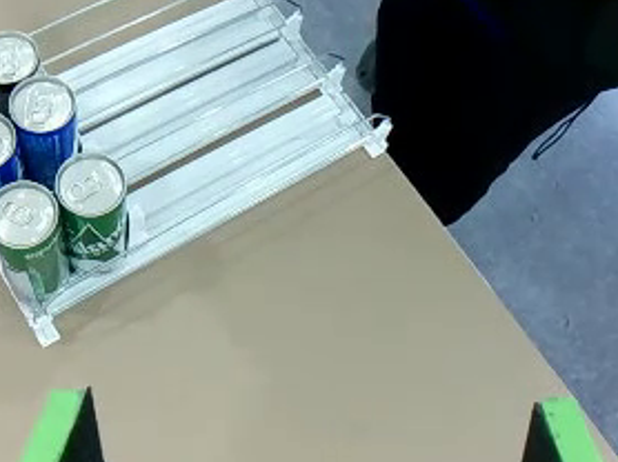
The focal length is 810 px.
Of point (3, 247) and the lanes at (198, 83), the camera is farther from the lanes at (198, 83).
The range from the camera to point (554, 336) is 177.8cm.
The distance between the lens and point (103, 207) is 55.9cm.
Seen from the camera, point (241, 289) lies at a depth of 70.1cm.
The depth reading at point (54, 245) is 56.5cm.
